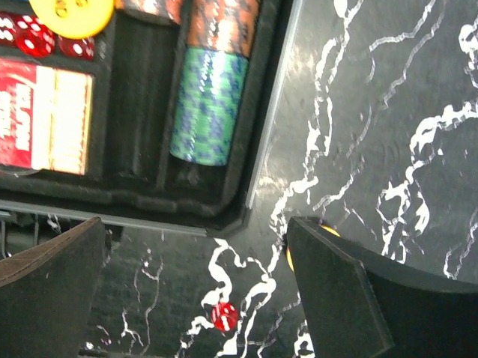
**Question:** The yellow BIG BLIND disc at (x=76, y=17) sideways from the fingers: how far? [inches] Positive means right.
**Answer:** -2.5

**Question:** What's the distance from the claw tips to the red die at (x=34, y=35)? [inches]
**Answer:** 6.0

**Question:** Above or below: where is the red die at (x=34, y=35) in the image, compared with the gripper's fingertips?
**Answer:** above

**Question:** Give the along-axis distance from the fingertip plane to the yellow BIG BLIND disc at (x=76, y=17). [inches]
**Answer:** 4.5

